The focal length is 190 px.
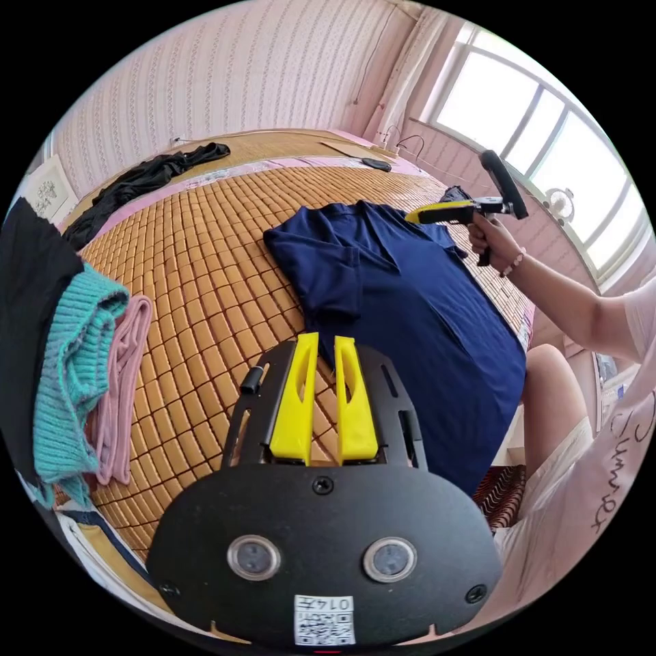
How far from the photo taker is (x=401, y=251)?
403mm

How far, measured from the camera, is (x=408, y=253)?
1.331 feet

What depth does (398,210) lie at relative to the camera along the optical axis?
475 millimetres

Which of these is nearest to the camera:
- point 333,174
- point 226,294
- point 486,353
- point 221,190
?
point 226,294

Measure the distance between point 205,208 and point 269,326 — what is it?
15.44 inches

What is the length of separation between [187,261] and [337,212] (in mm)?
346

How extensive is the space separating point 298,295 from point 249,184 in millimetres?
455

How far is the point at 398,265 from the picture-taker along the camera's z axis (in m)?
0.37

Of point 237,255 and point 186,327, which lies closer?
point 186,327

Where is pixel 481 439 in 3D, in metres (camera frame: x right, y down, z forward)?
(0.275, 0.191, 0.255)

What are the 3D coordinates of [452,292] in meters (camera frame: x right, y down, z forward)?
(0.277, -0.099, 0.381)

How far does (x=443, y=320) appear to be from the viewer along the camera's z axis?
0.33 meters

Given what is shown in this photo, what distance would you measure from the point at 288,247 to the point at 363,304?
0.17m

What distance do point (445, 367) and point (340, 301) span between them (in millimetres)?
212

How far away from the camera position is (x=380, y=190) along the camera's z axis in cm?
57.0

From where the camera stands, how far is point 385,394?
81 millimetres

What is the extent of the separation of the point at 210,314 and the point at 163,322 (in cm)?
8.1

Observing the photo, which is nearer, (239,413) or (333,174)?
(239,413)

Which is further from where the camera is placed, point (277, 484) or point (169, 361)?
point (169, 361)

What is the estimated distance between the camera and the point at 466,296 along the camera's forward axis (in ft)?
1.28

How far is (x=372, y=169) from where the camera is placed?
2.275 feet

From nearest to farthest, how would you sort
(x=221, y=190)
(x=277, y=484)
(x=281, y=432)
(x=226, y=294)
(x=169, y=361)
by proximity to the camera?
1. (x=277, y=484)
2. (x=281, y=432)
3. (x=169, y=361)
4. (x=226, y=294)
5. (x=221, y=190)

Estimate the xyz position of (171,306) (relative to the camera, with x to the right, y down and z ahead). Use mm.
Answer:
(-252, -45, 238)
